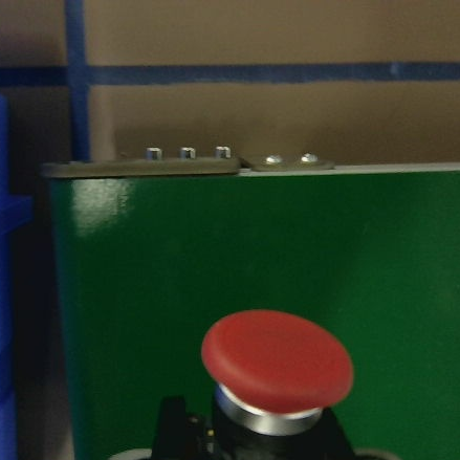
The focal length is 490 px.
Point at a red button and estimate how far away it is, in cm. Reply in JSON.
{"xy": [284, 366], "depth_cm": 12.6}
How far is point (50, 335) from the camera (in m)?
0.288
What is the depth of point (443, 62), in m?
0.274
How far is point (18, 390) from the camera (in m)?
0.297
